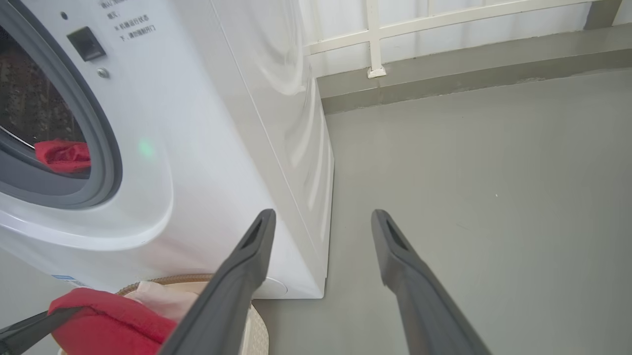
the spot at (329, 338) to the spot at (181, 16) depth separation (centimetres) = 27.3
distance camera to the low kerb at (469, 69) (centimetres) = 86.8
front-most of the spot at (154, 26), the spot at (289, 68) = spot at (154, 26)
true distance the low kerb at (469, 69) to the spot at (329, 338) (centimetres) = 100.7
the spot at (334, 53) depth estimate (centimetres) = 109.0
